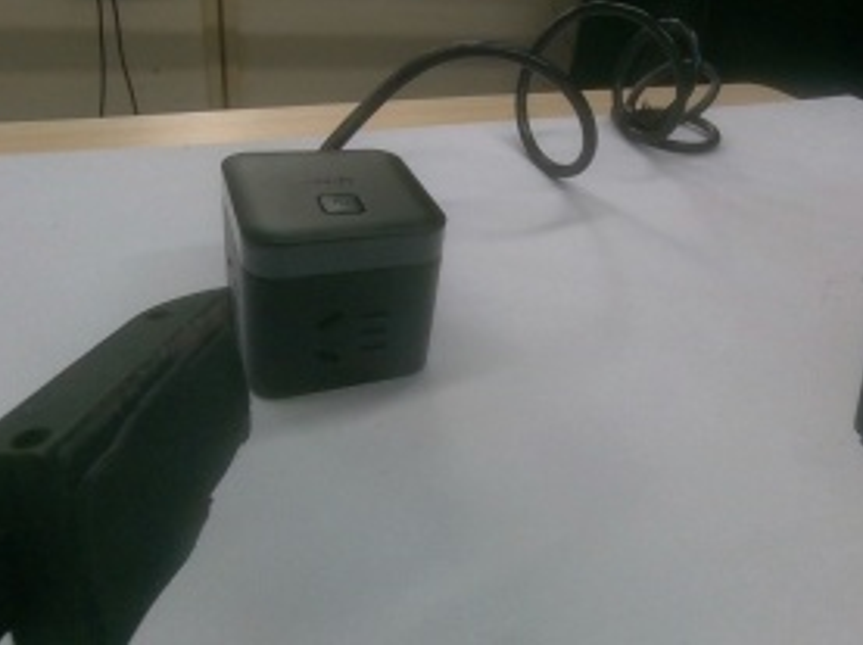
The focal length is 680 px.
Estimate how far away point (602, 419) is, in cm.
22.4
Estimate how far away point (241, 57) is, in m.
1.393
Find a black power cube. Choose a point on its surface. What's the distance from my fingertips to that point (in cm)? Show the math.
Where the fingertips would meet: pixel (544, 316), depth: about 11.4 cm
Black power cube: pixel (331, 216), depth: about 19.4 cm
Forward = object depth - fingertip depth = 19.4 - 11.4 = 8.0 cm
Right of the fingertips: about -5.4 cm
Down from the fingertips: about -2.3 cm
Straight-line distance = sqrt(forward^2 + right^2 + down^2) = sqrt(8.0^2 + (-5.4)^2 + (-2.3)^2) = 9.9 cm
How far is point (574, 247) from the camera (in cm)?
31.9
